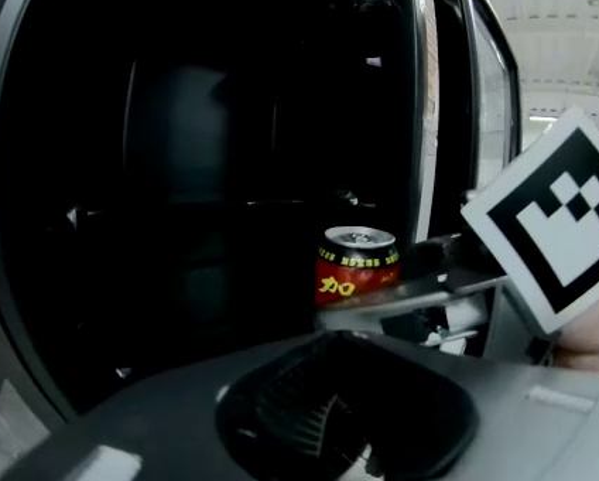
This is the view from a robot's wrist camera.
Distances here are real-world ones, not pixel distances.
Distance (the point at x=373, y=249, the point at x=507, y=276)	3.3 in.
sensor-to-point at x=373, y=249 distance	5.4 in.
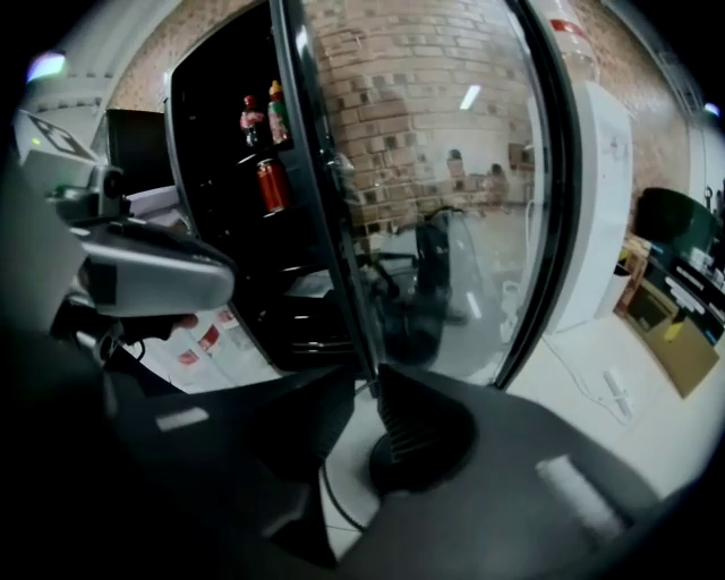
Distance (the point at x=352, y=139, the point at x=317, y=295)	21.8 in.
sensor-to-point at x=352, y=139 distance	19.3 in.
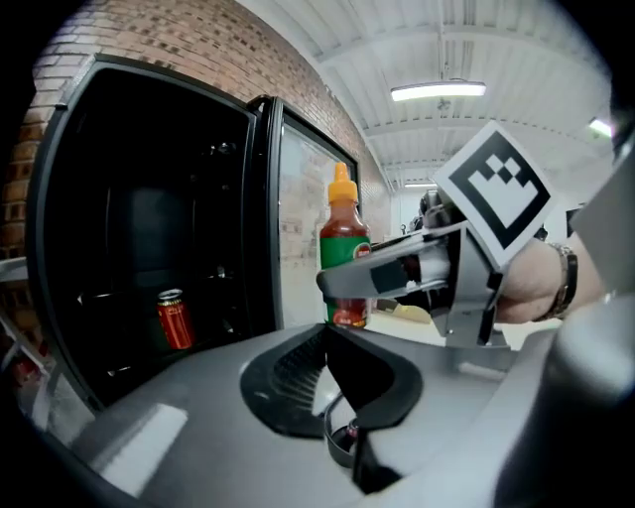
Distance (the point at x=241, y=189, the point at x=274, y=119)	5.8 in.
sensor-to-point at x=241, y=189 distance	9.8 in.
